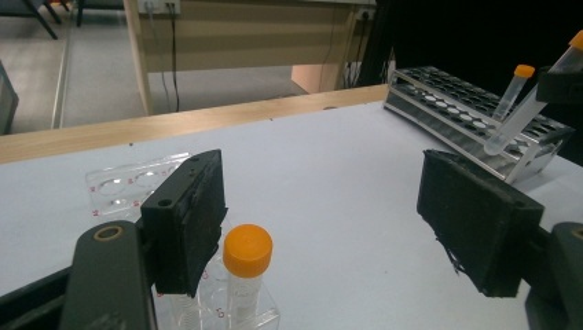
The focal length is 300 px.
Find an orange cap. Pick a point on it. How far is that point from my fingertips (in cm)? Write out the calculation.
Where the fingertips would meet: at (317, 170), depth ≈ 11.2 cm
Orange cap: at (248, 239), depth ≈ 12.8 cm
Forward = object depth - fingertip depth = 12.8 - 11.2 = 1.6 cm
Right of the fingertips ≈ -2.8 cm
Down from the fingertips ≈ 3.0 cm
Total distance = √(forward² + right² + down²) = √(1.6² + (-2.8)² + 3.0²) = 4.4 cm
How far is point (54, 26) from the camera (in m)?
2.831
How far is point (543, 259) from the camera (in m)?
0.064
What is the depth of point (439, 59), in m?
1.220
